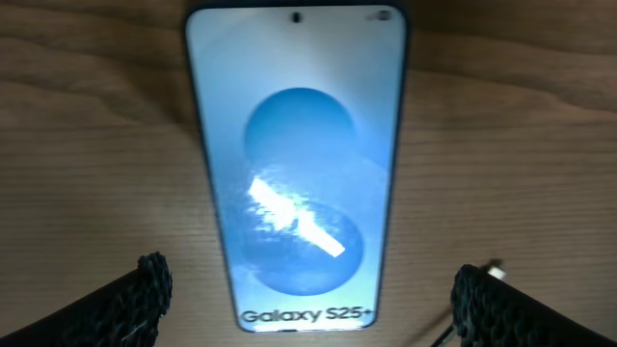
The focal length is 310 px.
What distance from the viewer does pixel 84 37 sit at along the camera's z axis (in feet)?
0.351

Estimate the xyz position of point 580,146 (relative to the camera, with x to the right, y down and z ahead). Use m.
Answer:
(0.119, -0.012, 0.136)

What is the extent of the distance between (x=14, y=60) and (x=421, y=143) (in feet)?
0.507

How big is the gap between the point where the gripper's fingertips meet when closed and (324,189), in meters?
0.044

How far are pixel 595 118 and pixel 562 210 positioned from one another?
47 mm

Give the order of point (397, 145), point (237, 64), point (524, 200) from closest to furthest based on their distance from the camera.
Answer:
point (237, 64), point (397, 145), point (524, 200)

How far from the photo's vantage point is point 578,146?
0.136 metres

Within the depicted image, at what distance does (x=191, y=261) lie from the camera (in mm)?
153

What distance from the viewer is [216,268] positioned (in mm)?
156

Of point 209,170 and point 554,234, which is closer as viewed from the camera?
point 209,170

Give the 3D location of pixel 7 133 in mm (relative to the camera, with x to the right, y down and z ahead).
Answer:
(-118, -16, 121)

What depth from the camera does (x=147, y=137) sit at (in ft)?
0.407

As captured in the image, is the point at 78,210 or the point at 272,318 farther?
the point at 272,318

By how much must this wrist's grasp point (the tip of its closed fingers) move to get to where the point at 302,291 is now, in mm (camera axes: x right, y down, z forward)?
(-3, 24, 60)

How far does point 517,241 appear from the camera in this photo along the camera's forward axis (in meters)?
0.158

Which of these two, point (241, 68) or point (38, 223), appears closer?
point (241, 68)

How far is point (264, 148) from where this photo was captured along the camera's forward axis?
0.120 meters

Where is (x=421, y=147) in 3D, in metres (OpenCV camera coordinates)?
(0.047, -0.011, 0.133)

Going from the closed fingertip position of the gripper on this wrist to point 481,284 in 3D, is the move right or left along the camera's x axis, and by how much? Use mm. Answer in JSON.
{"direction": "right", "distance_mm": 48}

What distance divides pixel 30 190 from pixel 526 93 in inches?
8.25

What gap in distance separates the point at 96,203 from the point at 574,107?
20.7 cm

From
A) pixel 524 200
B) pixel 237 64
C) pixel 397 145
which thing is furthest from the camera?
pixel 524 200

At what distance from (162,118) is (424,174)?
11.1 cm

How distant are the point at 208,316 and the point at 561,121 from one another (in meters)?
0.195

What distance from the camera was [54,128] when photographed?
121mm

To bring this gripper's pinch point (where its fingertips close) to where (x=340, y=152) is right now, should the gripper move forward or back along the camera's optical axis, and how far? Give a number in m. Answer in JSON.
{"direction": "forward", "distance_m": 0.027}

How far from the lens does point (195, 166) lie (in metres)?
0.131
